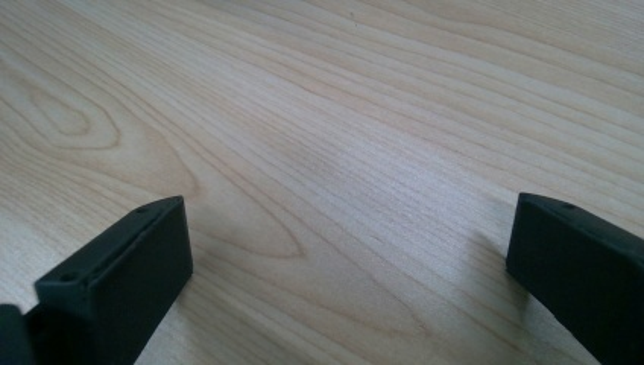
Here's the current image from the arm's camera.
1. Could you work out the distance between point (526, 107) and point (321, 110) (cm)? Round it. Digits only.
8
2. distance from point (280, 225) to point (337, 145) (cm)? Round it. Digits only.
4
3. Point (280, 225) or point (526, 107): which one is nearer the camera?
point (280, 225)
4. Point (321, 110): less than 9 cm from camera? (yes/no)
No.
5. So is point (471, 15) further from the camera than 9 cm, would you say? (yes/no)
Yes.
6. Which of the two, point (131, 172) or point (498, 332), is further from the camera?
point (131, 172)
